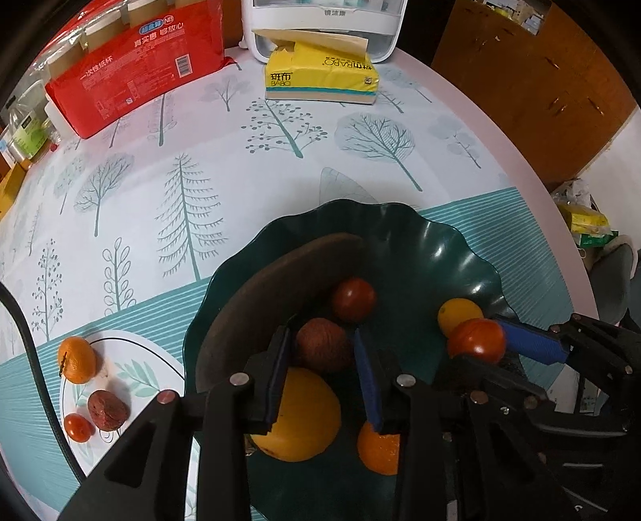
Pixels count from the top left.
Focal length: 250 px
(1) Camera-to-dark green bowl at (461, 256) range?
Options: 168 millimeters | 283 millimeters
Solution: 168 millimeters
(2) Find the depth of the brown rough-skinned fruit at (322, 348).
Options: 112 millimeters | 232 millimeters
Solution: 112 millimeters
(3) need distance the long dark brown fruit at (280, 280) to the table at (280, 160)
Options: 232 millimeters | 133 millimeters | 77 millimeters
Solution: 133 millimeters
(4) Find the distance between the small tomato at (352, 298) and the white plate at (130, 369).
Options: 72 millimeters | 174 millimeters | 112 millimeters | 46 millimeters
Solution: 174 millimeters
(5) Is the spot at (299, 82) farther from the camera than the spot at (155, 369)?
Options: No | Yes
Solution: Yes
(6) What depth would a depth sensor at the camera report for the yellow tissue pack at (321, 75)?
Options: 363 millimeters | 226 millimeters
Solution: 226 millimeters
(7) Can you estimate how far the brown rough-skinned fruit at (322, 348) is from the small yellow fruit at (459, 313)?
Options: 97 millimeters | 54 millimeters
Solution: 97 millimeters
